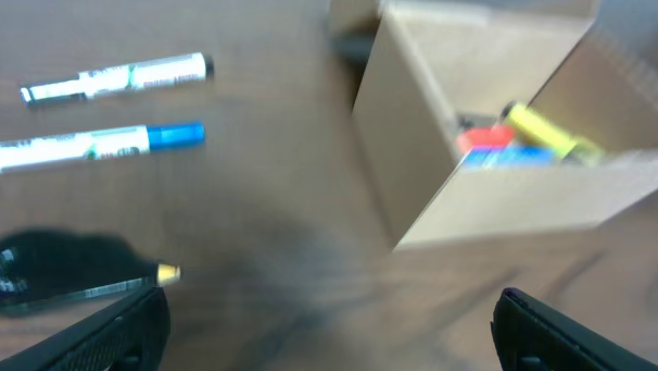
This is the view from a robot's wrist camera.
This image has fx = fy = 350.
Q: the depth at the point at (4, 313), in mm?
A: 171 mm.
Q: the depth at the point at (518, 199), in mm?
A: 224 mm.
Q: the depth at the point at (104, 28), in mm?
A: 321 mm.
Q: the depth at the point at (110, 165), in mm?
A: 240 mm.
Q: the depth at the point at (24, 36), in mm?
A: 295 mm.
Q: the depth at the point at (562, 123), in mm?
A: 312 mm.
